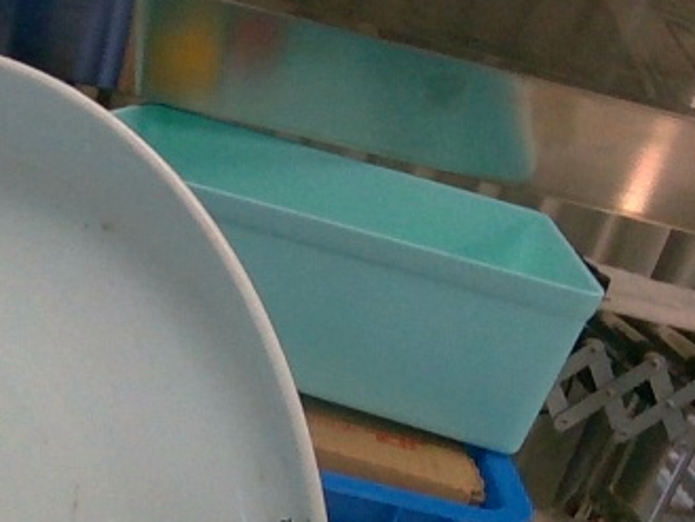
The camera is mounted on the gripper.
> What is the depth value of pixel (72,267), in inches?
around 4.9 inches
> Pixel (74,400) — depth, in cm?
around 11.9 centimeters
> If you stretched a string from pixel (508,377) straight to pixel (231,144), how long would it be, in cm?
around 32.1 centimeters
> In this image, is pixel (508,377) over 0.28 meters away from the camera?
yep
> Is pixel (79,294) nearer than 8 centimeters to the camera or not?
nope
